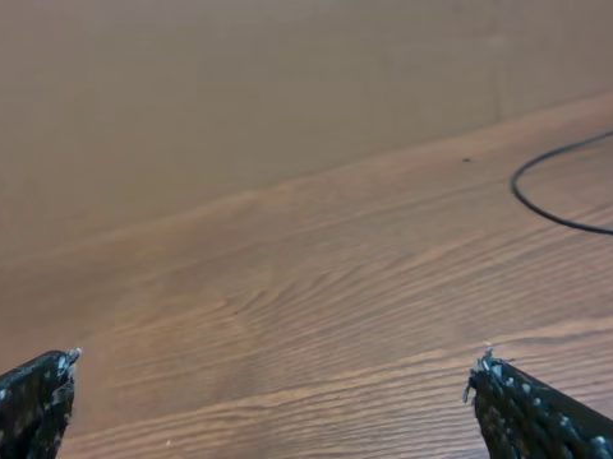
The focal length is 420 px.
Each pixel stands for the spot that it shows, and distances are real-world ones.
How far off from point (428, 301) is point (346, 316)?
67mm

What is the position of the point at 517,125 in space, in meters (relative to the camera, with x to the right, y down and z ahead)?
(0.286, -0.142, 0.580)

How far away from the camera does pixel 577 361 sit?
0.880 feet

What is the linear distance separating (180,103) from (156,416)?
41.2 cm

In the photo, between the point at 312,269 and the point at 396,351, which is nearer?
the point at 396,351

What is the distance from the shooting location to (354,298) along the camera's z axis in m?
0.367

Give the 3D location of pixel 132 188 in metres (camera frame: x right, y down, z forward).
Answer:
(-0.266, -0.063, 0.616)

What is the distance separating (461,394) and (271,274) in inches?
8.54

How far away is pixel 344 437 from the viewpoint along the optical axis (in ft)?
0.854

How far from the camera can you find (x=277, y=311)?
376 mm

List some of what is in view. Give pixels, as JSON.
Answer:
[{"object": "loop cable", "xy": [585, 227]}]

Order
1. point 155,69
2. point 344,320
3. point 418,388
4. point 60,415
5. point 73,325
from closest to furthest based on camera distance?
1. point 60,415
2. point 418,388
3. point 344,320
4. point 73,325
5. point 155,69

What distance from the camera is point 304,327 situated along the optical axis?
352mm

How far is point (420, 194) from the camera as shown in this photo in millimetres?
489

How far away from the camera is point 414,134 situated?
0.618 m

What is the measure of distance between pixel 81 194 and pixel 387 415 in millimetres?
556

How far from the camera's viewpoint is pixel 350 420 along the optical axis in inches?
10.62

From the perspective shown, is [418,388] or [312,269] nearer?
[418,388]
